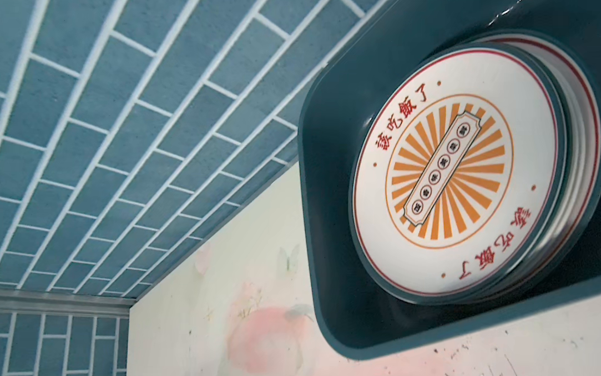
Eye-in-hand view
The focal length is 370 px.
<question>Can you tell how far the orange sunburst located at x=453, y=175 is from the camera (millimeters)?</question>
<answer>about 267 mm</answer>
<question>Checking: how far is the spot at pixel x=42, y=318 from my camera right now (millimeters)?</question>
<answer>about 812 mm</answer>
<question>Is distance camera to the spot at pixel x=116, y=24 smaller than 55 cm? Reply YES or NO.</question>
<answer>YES</answer>
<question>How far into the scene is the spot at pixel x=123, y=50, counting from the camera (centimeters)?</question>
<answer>about 41 cm</answer>
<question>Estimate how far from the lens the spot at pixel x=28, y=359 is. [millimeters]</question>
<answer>about 766 mm</answer>
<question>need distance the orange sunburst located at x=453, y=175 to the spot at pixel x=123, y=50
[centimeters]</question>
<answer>about 32 cm</answer>
